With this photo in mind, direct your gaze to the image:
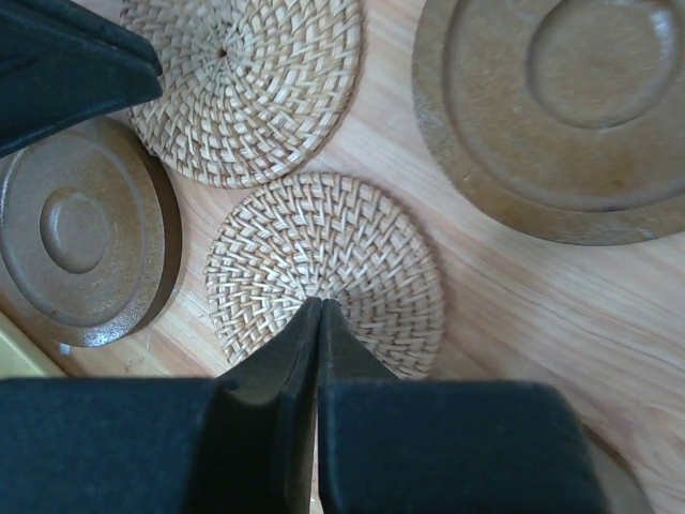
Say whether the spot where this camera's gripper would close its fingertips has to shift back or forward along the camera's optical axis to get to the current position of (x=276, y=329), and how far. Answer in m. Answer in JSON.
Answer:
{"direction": "forward", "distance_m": 0.025}

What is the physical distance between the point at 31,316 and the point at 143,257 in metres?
0.078

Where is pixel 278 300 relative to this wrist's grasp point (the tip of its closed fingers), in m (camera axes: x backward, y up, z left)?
(-0.023, 0.001, 0.018)

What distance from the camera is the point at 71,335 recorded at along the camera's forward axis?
198mm

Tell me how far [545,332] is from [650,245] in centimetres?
4.2

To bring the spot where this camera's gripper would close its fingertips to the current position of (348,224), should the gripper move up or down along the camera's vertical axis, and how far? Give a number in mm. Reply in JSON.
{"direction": "up", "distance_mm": 31}

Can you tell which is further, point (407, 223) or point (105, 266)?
point (105, 266)

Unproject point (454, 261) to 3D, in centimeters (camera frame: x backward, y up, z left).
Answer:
(-14.8, -0.3, -4.1)

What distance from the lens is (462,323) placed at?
15.0cm

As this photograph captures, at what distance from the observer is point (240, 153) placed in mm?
169

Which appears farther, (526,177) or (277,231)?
(277,231)

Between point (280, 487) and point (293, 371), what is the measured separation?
2.3 centimetres

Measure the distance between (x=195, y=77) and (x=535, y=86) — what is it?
5.08 inches

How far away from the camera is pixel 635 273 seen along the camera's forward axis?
0.131 metres

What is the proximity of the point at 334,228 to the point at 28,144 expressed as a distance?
4.19 inches

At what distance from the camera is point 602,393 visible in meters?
0.139

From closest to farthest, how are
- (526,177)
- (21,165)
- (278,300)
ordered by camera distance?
(526,177)
(278,300)
(21,165)

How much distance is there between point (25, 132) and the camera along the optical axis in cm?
13.3

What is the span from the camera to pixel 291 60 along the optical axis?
156 millimetres

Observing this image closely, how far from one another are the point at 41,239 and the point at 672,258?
0.847 feet

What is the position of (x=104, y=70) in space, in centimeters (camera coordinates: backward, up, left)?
(-13.0, 5.8, 7.4)

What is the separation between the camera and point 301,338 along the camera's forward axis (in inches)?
4.05

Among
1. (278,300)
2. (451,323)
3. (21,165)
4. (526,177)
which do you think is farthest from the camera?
(21,165)

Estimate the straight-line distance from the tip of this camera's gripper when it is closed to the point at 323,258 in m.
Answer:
0.023

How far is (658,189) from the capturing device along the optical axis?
4.68 inches

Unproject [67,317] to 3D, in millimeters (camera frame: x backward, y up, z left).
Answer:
(-199, -30, 131)

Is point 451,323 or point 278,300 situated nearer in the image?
point 451,323
